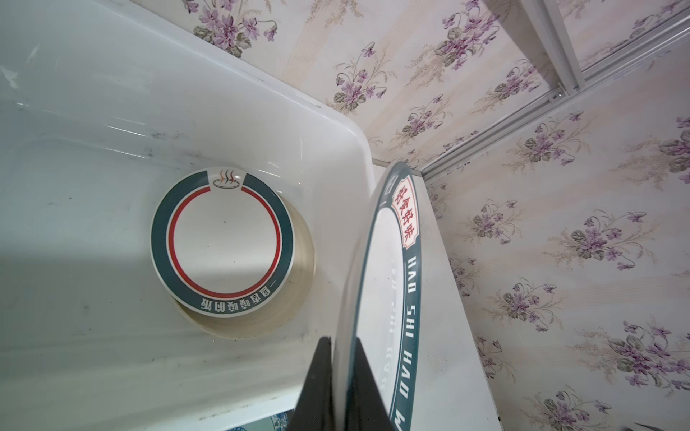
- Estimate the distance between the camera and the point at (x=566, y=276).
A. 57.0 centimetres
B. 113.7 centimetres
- A
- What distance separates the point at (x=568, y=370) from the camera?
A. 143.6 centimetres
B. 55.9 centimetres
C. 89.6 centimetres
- B
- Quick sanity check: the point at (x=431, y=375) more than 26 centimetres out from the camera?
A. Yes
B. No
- A
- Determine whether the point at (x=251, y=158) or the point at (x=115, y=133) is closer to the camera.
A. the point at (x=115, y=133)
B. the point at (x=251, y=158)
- A
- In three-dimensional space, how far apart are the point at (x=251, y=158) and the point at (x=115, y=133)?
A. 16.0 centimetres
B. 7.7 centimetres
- A
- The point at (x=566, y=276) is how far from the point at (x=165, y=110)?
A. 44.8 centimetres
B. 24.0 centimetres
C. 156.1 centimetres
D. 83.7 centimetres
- D
